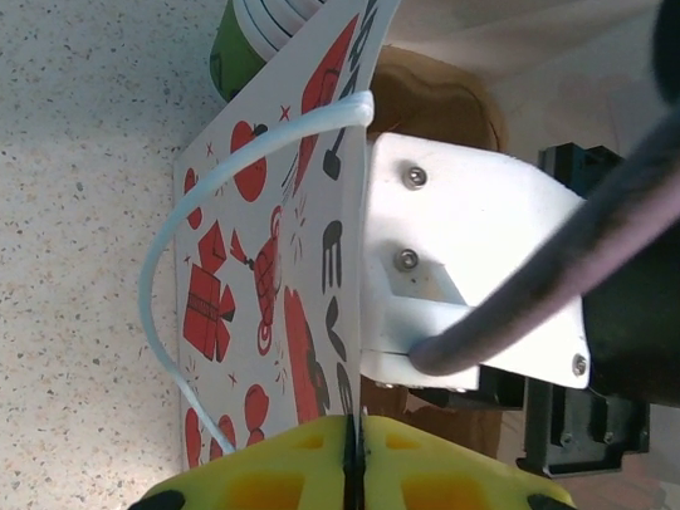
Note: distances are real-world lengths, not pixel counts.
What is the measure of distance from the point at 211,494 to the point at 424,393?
128mm

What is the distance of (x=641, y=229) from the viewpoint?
0.05 meters

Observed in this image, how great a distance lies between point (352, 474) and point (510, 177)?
81 mm

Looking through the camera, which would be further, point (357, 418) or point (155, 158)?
point (155, 158)

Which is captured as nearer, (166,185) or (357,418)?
(357,418)

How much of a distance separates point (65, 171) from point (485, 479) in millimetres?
303

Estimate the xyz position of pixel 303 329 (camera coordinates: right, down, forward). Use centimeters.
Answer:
(-0.9, 1.8, 11.7)

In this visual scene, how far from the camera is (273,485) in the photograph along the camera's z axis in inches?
2.75

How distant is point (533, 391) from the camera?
0.13 metres

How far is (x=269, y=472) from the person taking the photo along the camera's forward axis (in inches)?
2.73

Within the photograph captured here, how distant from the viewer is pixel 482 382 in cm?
14.6

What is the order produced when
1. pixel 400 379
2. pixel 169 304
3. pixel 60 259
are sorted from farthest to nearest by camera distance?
pixel 169 304 → pixel 60 259 → pixel 400 379

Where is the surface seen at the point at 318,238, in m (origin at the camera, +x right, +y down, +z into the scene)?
(-0.005, -0.004, 0.105)

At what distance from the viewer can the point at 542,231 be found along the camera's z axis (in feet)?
0.40

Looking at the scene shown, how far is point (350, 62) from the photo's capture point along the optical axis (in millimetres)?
98

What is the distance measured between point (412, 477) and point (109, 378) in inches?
10.77

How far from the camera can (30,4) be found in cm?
29.3
